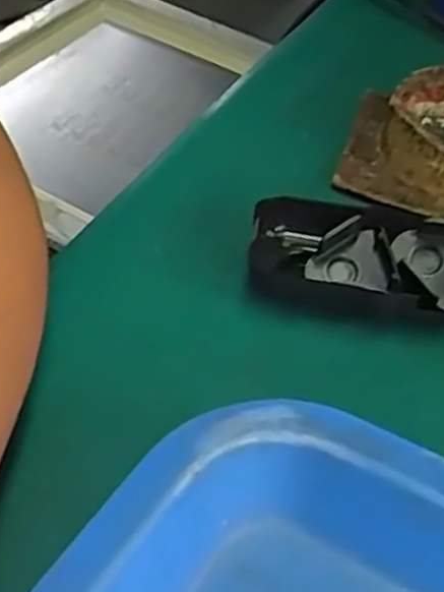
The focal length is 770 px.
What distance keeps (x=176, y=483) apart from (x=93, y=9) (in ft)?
2.75

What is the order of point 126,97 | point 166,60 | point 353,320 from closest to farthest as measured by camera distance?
point 353,320
point 126,97
point 166,60

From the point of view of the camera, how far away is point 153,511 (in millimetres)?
227

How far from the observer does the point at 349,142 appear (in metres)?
0.41

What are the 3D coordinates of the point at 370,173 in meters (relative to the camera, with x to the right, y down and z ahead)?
(0.076, -0.062, 0.395)

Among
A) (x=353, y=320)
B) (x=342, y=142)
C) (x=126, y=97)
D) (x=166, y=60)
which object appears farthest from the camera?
(x=166, y=60)

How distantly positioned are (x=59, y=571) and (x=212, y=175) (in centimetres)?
22.8

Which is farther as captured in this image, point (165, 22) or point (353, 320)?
point (165, 22)

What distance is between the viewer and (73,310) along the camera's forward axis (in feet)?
1.08

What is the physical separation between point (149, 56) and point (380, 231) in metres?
0.67

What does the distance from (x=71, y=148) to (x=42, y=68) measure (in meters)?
0.13

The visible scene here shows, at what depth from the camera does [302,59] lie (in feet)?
1.57

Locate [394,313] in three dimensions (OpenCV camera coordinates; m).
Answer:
(0.071, 0.007, 0.319)

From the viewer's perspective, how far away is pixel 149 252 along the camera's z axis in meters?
0.35

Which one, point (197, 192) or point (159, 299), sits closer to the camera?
point (159, 299)

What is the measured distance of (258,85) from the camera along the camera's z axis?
1.478ft

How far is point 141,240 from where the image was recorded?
1.168 ft

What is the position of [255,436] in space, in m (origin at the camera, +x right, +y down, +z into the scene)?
(0.011, 0.044, 0.243)

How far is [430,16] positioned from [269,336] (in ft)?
0.98

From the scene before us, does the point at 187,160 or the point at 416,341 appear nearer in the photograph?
the point at 416,341

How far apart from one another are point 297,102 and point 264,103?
19 millimetres

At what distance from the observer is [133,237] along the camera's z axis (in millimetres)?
356

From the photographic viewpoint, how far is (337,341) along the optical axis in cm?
32.4
